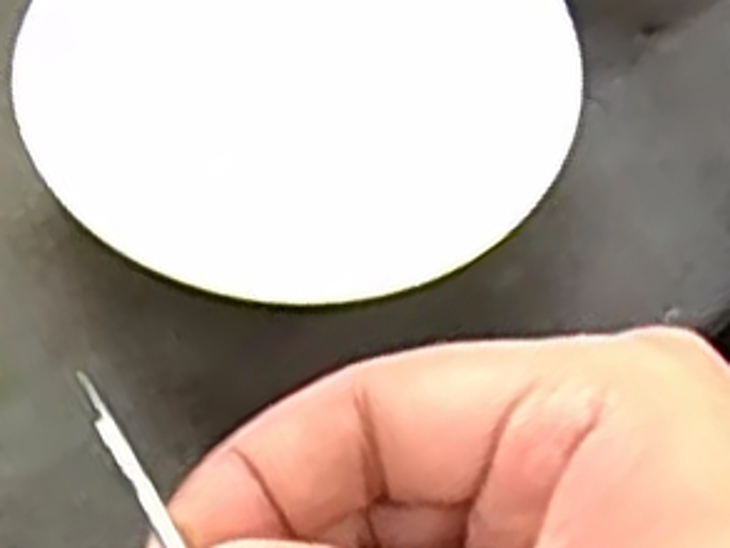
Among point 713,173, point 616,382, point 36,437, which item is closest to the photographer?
point 616,382

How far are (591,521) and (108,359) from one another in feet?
0.373

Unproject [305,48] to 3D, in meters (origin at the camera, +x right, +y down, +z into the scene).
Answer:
(-0.011, -0.043, 0.307)

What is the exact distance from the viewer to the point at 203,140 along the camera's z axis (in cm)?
29.4

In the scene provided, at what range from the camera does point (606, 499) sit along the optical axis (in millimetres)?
217

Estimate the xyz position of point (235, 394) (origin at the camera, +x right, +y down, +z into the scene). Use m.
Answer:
(-0.024, 0.022, 0.294)

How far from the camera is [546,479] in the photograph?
223 mm

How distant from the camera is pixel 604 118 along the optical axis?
0.336 metres

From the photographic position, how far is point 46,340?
0.300m

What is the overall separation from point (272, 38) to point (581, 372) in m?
0.112

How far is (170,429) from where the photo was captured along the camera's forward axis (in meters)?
0.291

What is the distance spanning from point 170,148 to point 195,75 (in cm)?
1.7

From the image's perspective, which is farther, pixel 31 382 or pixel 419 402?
pixel 31 382

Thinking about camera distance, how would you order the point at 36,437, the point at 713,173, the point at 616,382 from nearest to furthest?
the point at 616,382 < the point at 36,437 < the point at 713,173

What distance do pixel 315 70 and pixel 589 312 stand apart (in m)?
0.070

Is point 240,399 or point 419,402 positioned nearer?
point 419,402

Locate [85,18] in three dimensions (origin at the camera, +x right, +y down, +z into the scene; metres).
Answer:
(-0.053, -0.049, 0.303)

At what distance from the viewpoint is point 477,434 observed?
0.745 ft

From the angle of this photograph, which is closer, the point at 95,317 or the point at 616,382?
the point at 616,382

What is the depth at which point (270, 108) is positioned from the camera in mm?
299

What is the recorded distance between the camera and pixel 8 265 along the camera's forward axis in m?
0.307

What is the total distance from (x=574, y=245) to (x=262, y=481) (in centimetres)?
11.1
